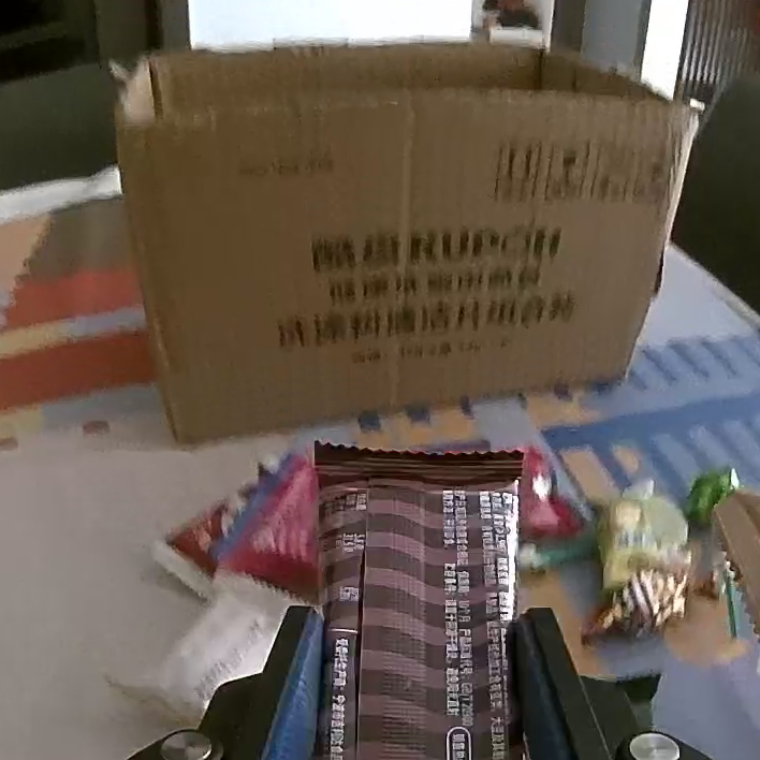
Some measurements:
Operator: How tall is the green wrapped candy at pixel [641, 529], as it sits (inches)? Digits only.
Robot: 0.7
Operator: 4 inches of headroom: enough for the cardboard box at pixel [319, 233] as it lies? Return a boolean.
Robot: False
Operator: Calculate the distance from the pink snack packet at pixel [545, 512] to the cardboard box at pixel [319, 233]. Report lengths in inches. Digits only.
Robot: 5.3
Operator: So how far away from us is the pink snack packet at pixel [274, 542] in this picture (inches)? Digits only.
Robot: 8.6
